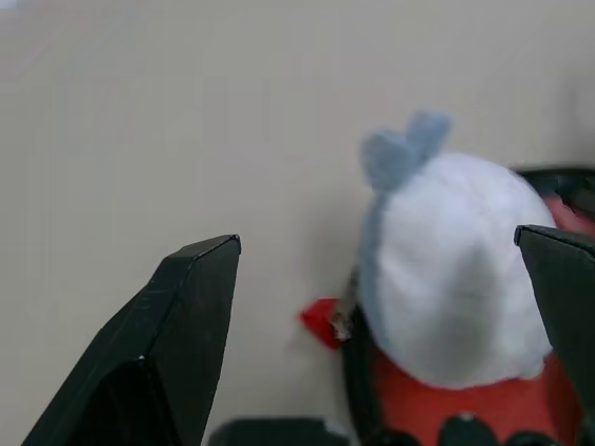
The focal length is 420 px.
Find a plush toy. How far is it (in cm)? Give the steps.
Location: (447, 300)
Edges: (452, 388), (458, 153)
Apparent size = √((458 - 452)² + (388 - 153)²) = 235 px
Physical size ≈ 7.1 cm
Depth = focal length · physical size / apparent size = 420 · 7.1 / 235 = 12.7 cm
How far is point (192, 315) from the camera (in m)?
0.072
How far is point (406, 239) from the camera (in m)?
0.118
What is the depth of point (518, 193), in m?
0.122
